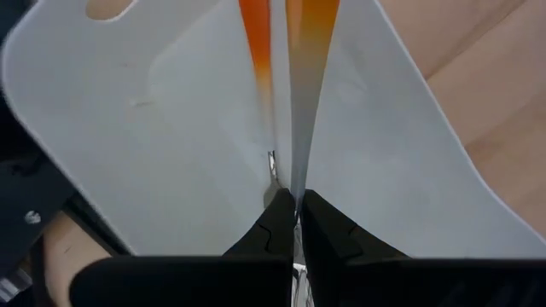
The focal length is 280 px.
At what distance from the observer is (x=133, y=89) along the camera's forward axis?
0.576ft

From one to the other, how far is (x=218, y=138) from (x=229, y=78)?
0.128ft

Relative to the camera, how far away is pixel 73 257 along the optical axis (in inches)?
9.06

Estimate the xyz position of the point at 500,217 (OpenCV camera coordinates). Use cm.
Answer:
(14.4, 3.9, 17.5)

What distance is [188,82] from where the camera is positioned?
6.77 inches

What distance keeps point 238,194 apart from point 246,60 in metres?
0.089

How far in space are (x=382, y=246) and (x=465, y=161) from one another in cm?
14.0

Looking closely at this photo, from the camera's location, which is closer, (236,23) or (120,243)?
(236,23)

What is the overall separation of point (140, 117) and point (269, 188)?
97 millimetres

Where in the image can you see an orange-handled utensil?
[306,78]

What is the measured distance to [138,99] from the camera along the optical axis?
6.99 inches

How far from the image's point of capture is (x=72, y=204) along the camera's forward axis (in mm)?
193

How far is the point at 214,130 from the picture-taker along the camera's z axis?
0.180 meters

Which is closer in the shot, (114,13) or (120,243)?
(114,13)

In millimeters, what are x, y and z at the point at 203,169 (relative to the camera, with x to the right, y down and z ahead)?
(-49, 9, 190)

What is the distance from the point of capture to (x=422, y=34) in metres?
0.152

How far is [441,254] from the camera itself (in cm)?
18.8

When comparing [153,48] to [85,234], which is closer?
[153,48]
